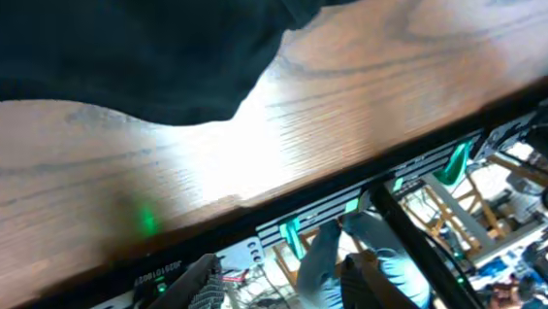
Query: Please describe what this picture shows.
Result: The picture shows a dark piece of fabric lying on a shiny wood-grain surface, with black gripper parts at the lower edge and a cluttered area with wooden furniture visible beyond the surface's dark edge.
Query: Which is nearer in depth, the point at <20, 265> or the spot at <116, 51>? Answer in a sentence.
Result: Of the point at <20, 265> and the spot at <116, 51>, the camera is closer to the spot at <116, 51>.
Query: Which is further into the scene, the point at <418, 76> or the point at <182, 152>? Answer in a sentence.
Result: Between the point at <182, 152> and the point at <418, 76>, the one that lies farther from the camera is the point at <418, 76>.
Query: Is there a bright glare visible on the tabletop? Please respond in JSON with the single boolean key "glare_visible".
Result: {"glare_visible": true}
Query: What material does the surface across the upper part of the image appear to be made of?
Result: The surface appears to be made of wood or a wood-grain laminate.
